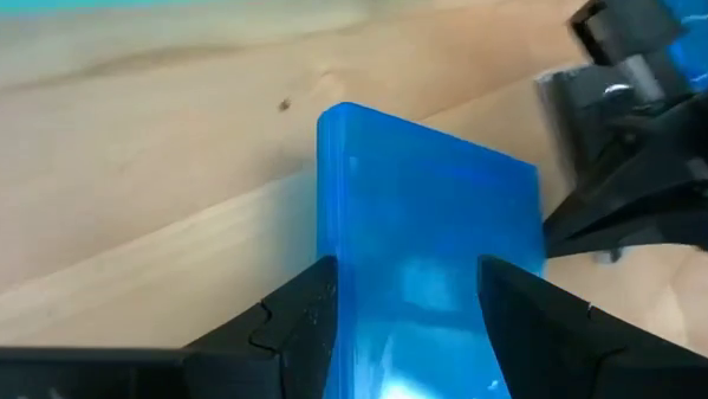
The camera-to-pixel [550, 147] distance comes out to 24 centimeters.
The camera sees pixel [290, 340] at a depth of 6 centimeters.
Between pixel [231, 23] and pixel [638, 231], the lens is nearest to pixel [231, 23].
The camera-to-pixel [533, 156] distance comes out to 23 centimeters.
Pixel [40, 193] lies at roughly 11 centimeters from the camera.
